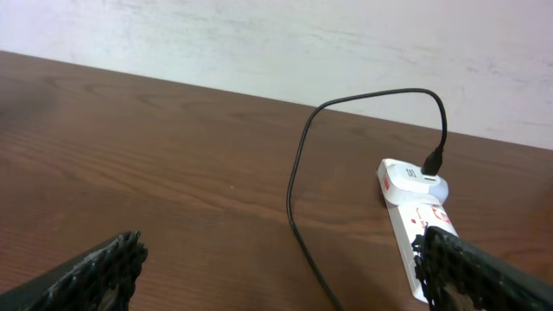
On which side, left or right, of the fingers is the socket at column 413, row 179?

right

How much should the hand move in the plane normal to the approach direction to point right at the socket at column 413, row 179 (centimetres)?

15.9 centimeters to the right, 8.9 centimeters down

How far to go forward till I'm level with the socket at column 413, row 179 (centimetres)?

approx. 20.9 centimeters

